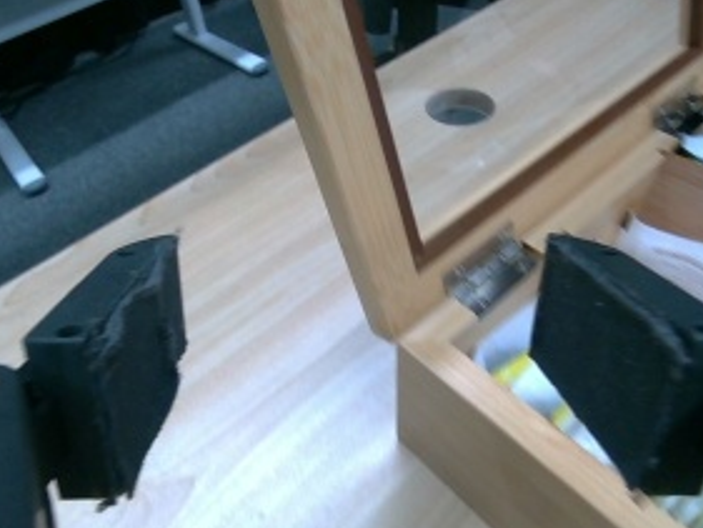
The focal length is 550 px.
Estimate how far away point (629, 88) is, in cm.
23.7
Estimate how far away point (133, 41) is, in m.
2.019
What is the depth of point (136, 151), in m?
1.559
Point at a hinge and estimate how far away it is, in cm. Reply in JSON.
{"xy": [501, 264], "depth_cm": 20.1}
